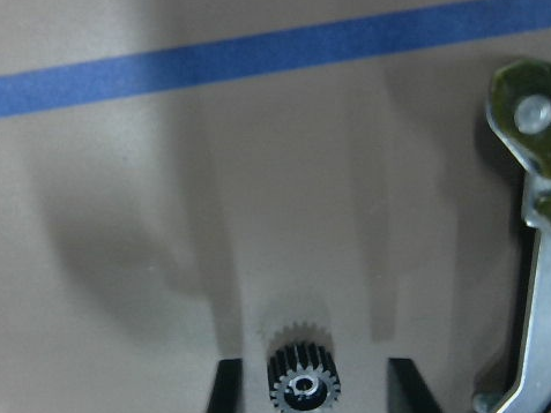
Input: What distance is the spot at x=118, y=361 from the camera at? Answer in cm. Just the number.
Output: 16.5
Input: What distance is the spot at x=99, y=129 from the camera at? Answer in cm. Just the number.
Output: 13.8
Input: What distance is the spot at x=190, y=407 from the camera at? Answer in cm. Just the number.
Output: 17.4
